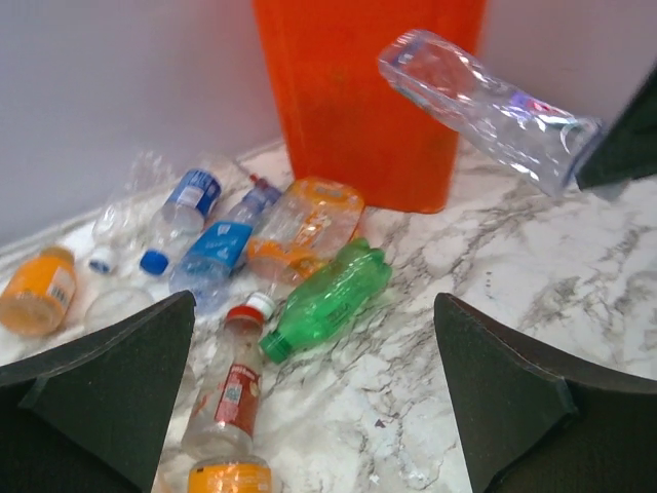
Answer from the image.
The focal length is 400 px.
Working up from the photo's lower edge, would the blue-capped bottle @ [179, 221] be met sooner than the green cap @ [274, 346]?
A. yes B. no
B
Knock the green bottle @ [324, 302] into the blue-capped bottle @ [179, 221]: which way does the blue-capped bottle @ [179, 221] go on camera, right or left?
A. right B. left
B
Suppose the picture is shown in a mirror. Does the blue-capped bottle @ [179, 221] then appear on the left?
A. yes B. no
B
Scanning the gripper left-to-right across the camera view, does it line up with the green cap @ [274, 346] after or before crossing where it is now?
A. after B. before
B
If a gradient fades the image to black at its bottom edge, which of the green cap @ [274, 346] or the blue-capped bottle @ [179, 221] would be dimmed more?
A. the green cap B. the blue-capped bottle
A
